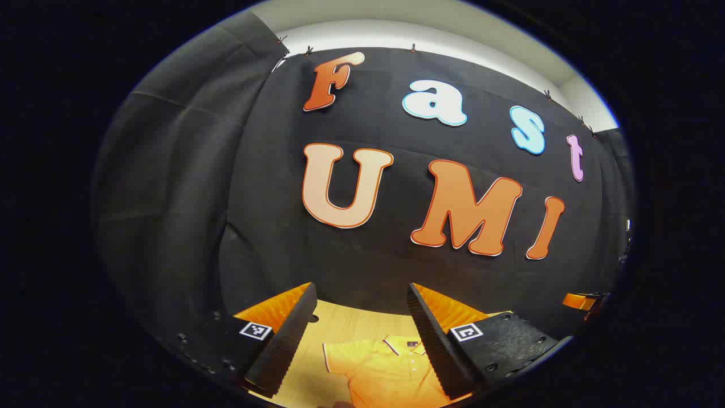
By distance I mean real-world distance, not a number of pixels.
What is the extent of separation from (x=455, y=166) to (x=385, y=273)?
0.499 meters

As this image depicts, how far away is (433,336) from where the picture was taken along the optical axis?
0.233 ft

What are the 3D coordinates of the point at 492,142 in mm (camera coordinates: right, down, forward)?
(463, -254, 498)

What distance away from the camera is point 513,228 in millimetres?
482

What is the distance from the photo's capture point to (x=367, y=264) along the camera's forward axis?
2.106ft

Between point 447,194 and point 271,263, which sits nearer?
point 447,194

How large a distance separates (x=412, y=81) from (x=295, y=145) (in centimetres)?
56.5

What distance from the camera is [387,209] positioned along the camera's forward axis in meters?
0.605

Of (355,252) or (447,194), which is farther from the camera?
(355,252)

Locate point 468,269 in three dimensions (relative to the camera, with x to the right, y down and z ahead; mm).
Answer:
(393, 273, 549)

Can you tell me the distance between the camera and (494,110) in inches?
18.78

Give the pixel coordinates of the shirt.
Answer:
[385,369]

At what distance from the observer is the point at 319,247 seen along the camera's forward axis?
0.680 m

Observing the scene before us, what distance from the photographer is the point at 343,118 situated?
62.5cm

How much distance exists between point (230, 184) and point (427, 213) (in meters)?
0.744

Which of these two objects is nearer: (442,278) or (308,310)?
(308,310)

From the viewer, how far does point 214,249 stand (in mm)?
521

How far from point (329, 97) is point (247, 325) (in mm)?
815
